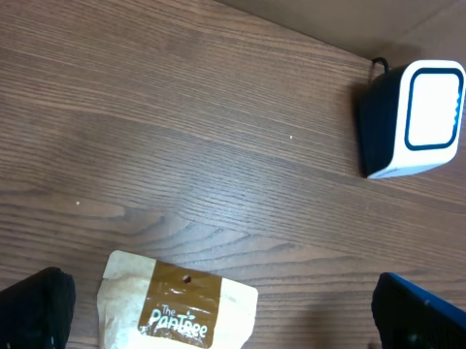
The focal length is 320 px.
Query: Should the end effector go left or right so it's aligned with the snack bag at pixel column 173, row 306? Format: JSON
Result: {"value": "left"}
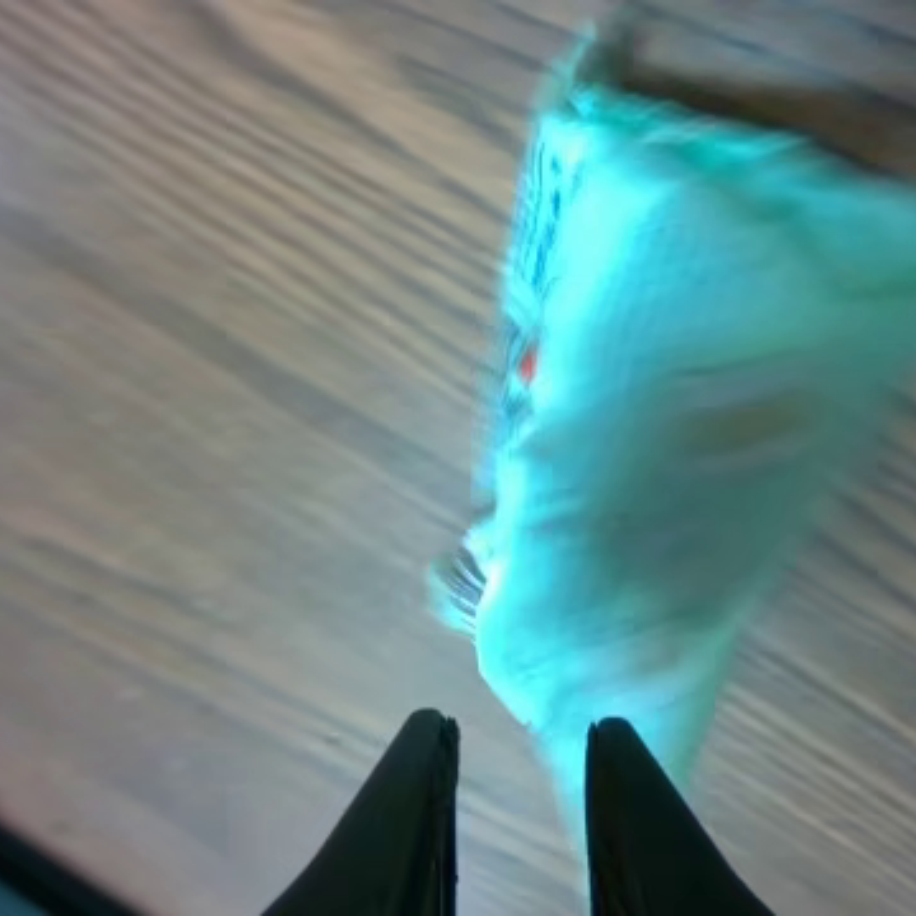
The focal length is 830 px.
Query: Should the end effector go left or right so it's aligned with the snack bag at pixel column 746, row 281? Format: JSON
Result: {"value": "right"}
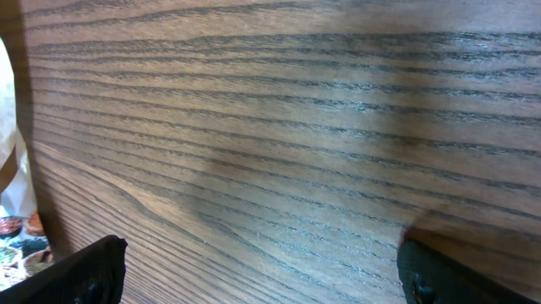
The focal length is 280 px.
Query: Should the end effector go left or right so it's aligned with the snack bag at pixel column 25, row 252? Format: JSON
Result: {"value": "left"}
